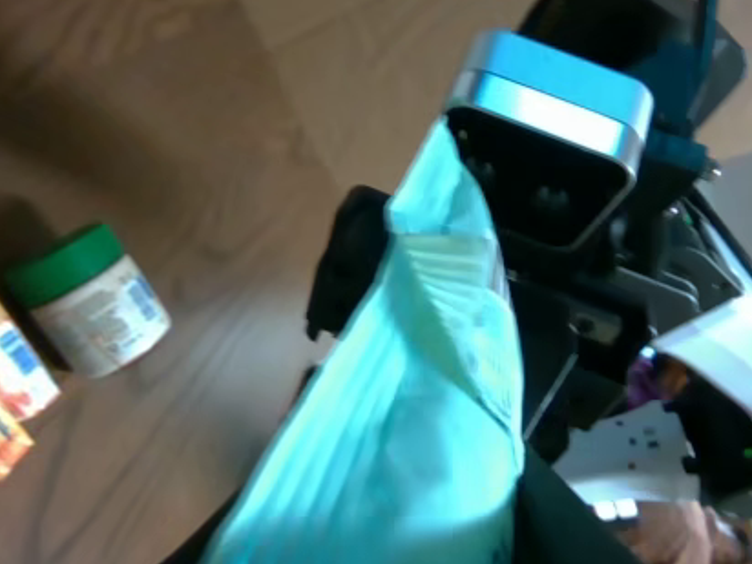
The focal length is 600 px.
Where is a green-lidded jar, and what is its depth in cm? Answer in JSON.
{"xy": [84, 291], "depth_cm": 35.1}
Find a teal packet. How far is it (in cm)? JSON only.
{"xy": [371, 508], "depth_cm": 7.3}
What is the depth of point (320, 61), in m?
0.87
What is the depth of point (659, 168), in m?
0.13
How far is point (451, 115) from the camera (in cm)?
12.3
